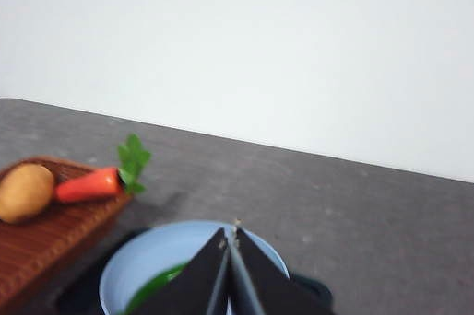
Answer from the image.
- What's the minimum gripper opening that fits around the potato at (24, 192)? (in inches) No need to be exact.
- 3 in or so.
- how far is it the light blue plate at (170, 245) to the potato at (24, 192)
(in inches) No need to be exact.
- 8 in
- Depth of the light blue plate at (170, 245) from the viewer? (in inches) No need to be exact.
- Roughly 20 in from the viewpoint.
